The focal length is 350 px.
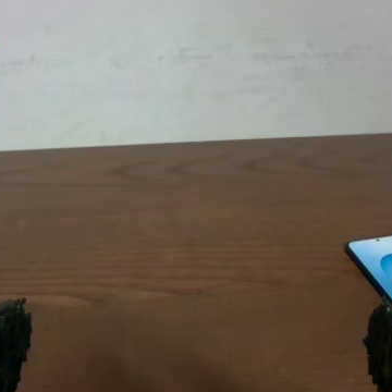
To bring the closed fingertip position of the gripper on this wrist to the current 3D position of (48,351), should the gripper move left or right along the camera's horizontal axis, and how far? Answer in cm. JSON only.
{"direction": "left", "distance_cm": 11.4}

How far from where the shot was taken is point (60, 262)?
0.359 m

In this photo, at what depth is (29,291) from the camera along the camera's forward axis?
1.065 feet

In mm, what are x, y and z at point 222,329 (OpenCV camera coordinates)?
(22, 109, 289)

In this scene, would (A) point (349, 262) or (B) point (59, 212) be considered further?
(B) point (59, 212)

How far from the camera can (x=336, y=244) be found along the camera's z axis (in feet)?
1.248

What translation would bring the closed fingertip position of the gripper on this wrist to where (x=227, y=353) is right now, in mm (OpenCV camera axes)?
(24, 87, 175)

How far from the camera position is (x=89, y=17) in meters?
0.508

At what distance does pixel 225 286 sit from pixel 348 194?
24.3cm

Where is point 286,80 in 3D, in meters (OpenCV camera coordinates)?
(0.152, -0.194, 0.588)

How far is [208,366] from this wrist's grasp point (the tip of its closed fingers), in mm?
190

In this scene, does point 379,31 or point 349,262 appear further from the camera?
point 379,31

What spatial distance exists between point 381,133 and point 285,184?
302 mm

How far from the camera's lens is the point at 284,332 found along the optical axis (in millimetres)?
285

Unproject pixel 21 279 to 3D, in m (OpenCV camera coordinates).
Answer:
(-0.167, 0.079, 0.338)

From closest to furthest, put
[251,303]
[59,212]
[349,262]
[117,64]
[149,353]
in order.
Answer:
1. [149,353]
2. [251,303]
3. [349,262]
4. [59,212]
5. [117,64]

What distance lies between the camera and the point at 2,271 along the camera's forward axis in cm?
34.7

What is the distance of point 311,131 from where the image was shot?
64.4 centimetres

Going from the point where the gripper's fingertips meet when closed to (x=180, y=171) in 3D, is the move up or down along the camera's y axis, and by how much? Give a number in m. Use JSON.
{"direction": "up", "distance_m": 0.070}

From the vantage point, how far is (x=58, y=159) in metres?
0.563

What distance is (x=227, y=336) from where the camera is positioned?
0.930 feet

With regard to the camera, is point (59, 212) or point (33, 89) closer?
point (59, 212)

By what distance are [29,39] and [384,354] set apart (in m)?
0.579

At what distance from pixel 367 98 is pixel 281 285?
453mm

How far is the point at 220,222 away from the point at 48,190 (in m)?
0.239

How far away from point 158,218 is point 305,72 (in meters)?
0.364

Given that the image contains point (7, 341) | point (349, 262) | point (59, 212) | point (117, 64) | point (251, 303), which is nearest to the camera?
point (7, 341)
